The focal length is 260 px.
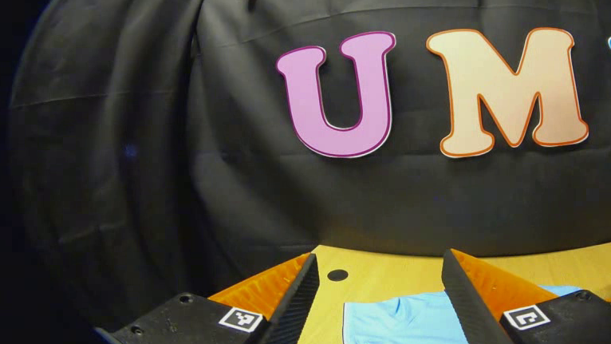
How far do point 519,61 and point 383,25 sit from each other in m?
0.296

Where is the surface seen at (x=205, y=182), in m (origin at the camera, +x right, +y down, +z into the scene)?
(-0.341, 0.045, 0.812)

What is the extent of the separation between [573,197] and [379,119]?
49.4 centimetres

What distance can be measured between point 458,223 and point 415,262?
0.165m

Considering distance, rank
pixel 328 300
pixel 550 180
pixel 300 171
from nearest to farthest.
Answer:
pixel 550 180 → pixel 328 300 → pixel 300 171

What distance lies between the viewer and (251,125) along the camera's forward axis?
0.687 m

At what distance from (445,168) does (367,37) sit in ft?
1.163

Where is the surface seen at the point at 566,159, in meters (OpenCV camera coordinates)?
(0.512, -0.013, 0.307)

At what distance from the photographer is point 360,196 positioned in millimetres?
594

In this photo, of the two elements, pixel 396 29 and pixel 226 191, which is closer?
pixel 396 29

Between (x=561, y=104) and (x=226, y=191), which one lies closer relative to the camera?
(x=561, y=104)

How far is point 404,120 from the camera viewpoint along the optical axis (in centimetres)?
47.2

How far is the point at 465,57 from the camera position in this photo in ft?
1.190

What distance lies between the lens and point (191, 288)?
77.4 centimetres

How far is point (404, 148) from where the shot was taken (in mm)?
494

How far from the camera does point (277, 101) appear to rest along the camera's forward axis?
0.618 m

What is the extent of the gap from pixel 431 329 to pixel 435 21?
67.0cm

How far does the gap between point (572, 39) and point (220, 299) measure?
65.5 cm

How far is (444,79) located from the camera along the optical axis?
402 millimetres

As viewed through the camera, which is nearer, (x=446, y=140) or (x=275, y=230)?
(x=446, y=140)

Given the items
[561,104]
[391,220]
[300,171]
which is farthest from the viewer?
[300,171]

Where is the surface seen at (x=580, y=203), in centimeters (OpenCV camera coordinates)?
(58.2, 10.8, 30.7)

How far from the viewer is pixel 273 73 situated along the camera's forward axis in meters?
0.599
